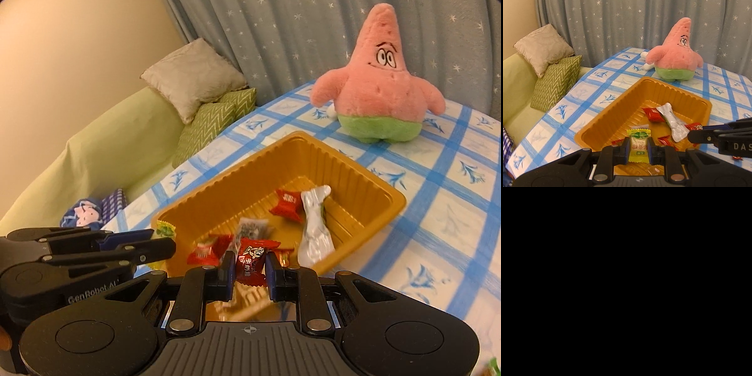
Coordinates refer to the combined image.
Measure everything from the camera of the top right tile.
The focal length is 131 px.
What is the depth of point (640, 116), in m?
0.36
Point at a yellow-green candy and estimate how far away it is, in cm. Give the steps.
Location: (639, 146)
Opposite edges: (638, 128), (638, 162)
Size in the image = 162 - 128 = 34 px
Physical size ≈ 4.1 cm
Depth = focal length * physical size / size in the image = 131 * 4.1 / 34 = 15.8 cm
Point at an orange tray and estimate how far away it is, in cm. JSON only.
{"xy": [614, 109], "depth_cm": 29.8}
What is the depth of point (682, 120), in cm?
31.8
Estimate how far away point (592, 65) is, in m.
1.09
